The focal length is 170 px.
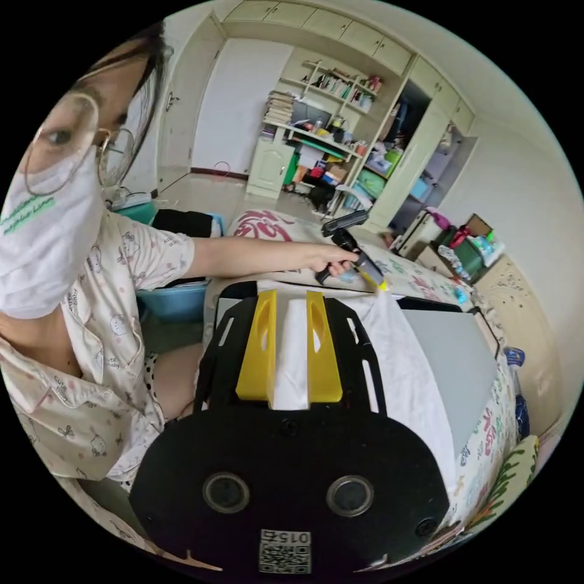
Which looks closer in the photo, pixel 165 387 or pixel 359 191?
pixel 165 387

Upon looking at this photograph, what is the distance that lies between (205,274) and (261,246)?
0.483 ft

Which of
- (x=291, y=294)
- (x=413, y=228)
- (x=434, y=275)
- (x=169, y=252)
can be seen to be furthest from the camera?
(x=413, y=228)

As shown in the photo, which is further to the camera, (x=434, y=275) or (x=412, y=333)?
(x=434, y=275)

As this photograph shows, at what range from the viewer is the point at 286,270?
17.47 inches

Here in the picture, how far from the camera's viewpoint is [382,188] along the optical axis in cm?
225.9

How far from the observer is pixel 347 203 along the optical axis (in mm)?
2541

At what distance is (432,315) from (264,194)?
263.6 cm

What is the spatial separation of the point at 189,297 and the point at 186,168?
3035mm

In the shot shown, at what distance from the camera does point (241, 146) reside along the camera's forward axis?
2.159 m

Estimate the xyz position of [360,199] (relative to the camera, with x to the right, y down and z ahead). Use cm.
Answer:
(86.6, -123.4, 190.2)

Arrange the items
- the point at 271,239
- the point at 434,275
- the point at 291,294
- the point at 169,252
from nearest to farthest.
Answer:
the point at 169,252
the point at 291,294
the point at 271,239
the point at 434,275

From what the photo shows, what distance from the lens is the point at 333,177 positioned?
2197 millimetres

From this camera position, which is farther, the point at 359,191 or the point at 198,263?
the point at 359,191

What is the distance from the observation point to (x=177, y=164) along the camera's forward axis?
1.956 metres

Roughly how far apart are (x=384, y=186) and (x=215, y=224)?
272.4 centimetres

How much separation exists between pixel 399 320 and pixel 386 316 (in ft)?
0.192

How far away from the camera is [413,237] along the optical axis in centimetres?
218.8

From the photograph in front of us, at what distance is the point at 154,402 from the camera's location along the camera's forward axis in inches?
14.95

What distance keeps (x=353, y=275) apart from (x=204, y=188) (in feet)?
8.695

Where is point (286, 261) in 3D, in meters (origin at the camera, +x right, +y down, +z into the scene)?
(-0.013, -0.084, 0.409)

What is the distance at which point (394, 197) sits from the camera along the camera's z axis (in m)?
2.337

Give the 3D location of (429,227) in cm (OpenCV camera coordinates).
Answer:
(199.7, -99.4, 192.2)
